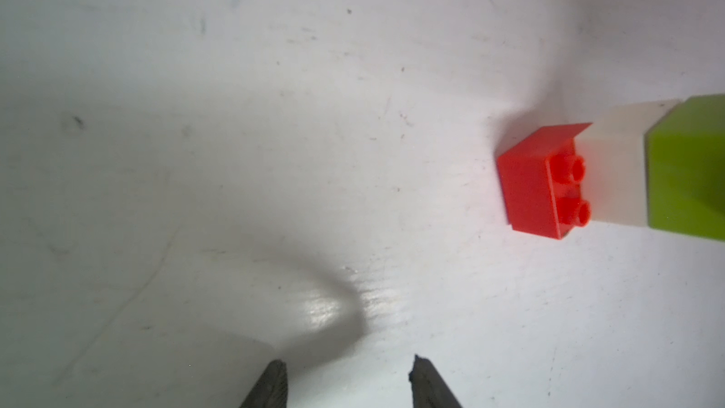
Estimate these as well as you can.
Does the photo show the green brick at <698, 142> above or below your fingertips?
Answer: above
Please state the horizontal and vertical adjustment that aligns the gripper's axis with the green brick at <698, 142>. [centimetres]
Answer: 9.2 to the right and 6.5 up
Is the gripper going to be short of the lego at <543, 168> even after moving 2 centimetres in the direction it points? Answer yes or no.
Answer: yes
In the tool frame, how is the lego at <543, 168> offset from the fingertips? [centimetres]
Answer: 6.4 to the right, 5.1 up and 3.4 forward
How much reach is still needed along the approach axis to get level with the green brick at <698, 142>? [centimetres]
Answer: 1.7
